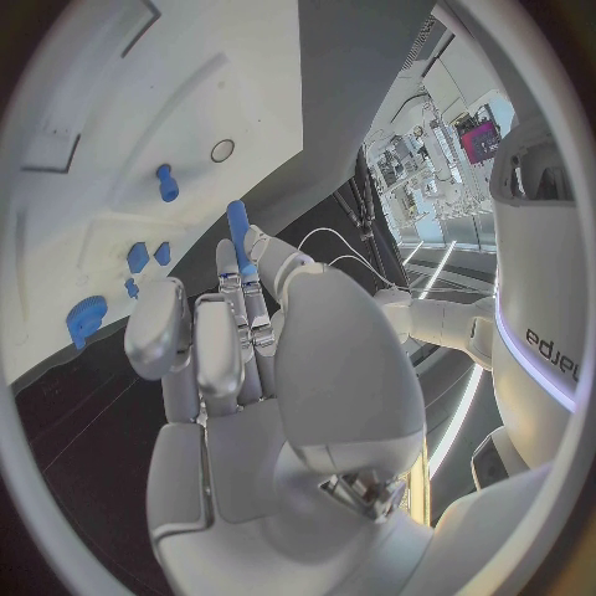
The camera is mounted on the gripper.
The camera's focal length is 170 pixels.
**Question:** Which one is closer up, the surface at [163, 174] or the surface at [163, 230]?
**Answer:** Comparing the surface at [163, 174] with the surface at [163, 230], the nearer to the camera is the surface at [163, 174].

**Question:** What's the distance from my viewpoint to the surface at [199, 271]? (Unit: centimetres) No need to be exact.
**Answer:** The distance between the lens and the surface at [199, 271] is 38 cm.

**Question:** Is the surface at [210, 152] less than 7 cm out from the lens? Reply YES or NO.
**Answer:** NO

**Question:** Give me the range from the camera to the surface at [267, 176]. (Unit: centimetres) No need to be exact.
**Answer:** The distance from the camera to the surface at [267, 176] is 22 cm.

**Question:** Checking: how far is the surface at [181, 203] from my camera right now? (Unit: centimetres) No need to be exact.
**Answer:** The camera depth at the surface at [181, 203] is 13 cm.

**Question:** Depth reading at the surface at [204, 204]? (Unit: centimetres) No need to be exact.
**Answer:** The depth of the surface at [204, 204] is 17 cm.

